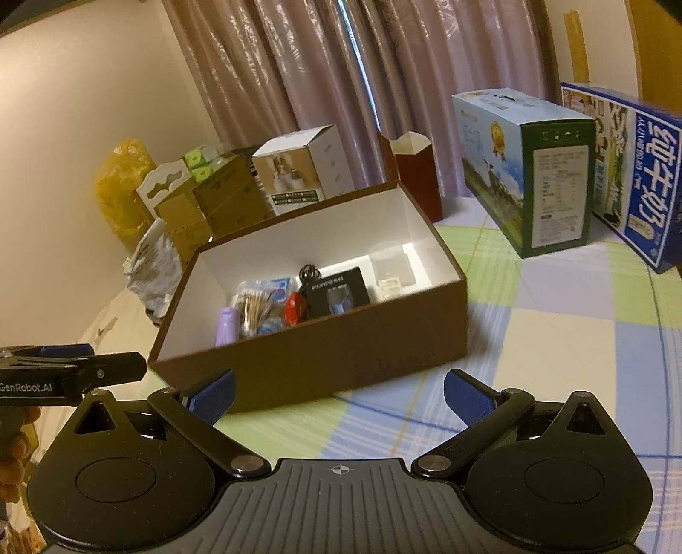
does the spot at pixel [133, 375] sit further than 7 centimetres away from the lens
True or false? True.
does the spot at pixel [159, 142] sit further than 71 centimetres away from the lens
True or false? True.
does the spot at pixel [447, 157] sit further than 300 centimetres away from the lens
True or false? False.
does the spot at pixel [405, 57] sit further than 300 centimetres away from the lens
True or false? False.
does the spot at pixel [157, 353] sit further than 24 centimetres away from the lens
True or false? True.
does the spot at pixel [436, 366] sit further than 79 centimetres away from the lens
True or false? False.
